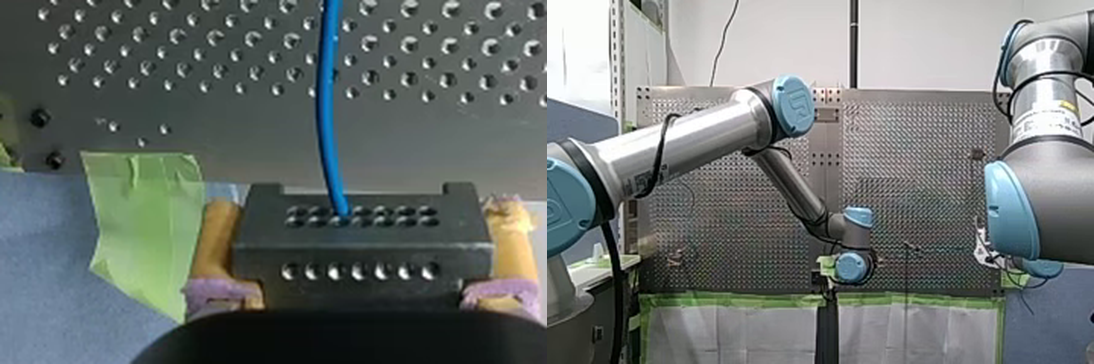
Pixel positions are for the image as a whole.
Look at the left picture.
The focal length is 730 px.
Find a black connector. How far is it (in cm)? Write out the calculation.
Position in the image: (361, 234)
Edges: (232, 245), (489, 245)
Size in the image = 489 − 232 = 257 px
Physical size ≈ 4.2 cm
Distance = focal length × physical size / size in the image = 730 × 4.2 / 257 = 11.9 cm
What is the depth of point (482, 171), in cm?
40.1
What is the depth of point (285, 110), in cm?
39.5
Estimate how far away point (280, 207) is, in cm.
12.9
